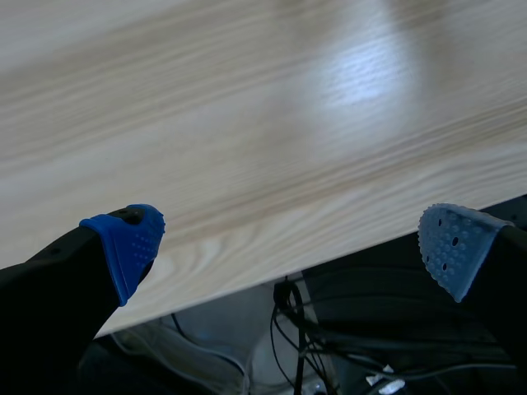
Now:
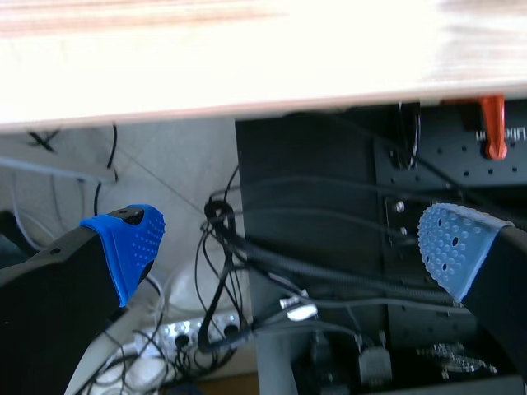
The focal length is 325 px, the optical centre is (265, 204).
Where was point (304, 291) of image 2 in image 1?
[387, 367]
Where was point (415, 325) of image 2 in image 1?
[514, 382]
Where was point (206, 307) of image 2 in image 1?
[290, 379]
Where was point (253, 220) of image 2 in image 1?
[322, 305]
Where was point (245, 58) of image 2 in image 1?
[301, 231]
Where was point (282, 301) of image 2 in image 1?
[369, 379]
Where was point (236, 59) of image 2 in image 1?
[294, 233]
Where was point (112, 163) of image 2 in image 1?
hidden
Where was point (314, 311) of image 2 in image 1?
[403, 384]
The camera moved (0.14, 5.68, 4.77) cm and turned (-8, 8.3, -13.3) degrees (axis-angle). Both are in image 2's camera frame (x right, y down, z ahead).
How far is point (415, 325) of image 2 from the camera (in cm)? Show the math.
Same point in image 1: (514, 382)
Lens distortion: small
Corrected for the turn = (514, 382) rotated by (8, -8.3, 13.3) degrees = (399, 355)
Disparity in y = 355 - 325 = 30 px
Pixels from centre = 355 - 204 = 151 px
Depth = (focal length * move down - pixels from centre * move ahead) / disparity = (325 * 5.68 - 151 * 4.77) / 30 = (1846 - 720.27) / 30 = 1125.73 / 30 = 37.5 cm
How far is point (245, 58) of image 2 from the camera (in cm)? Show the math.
Same point in image 1: (301, 231)
Lens distortion: small
Corrected for the turn = (301, 231) rotated by (8, -8.3, 13.3) degrees = (252, 188)
Disparity in y = 188 - 58 = 130 px
Pixels from centre = 188 - 204 = -16 px
Depth = (focal length * move down - pixels from centre * move ahead) / disparity = (325 * 5.68 - (-16) * 4.77) / 130 = (1846 - (-76.32)) / 130 = 1922.32 / 130 = 14.8 cm
